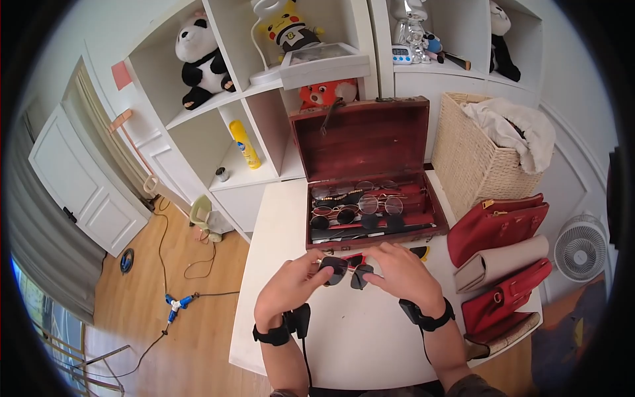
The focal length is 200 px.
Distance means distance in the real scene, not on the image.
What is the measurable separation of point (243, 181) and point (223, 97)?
37.4 cm

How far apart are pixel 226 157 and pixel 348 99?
0.610 m

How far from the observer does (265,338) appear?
9.73 inches

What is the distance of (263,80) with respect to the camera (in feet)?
1.610

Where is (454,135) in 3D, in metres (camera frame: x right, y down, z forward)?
(0.385, -0.171, 0.441)

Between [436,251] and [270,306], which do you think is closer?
[270,306]

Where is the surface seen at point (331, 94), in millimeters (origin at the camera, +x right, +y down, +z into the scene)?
(53, -339, 600)

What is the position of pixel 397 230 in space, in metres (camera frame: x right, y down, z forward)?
(0.214, 0.083, 0.495)

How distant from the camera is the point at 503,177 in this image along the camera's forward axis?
12.49 inches

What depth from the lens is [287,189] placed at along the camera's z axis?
2.463 ft

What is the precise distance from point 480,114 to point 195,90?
2.681 feet

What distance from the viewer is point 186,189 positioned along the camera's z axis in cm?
151.6

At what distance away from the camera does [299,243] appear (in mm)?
610

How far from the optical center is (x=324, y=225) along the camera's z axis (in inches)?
21.64

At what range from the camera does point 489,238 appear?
0.318 meters

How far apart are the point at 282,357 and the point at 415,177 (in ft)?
1.908

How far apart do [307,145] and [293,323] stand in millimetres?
494

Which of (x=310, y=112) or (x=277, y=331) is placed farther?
(x=310, y=112)

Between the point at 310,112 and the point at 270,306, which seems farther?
the point at 310,112

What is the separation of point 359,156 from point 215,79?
1.693 feet

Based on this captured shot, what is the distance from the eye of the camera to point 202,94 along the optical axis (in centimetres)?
54.1
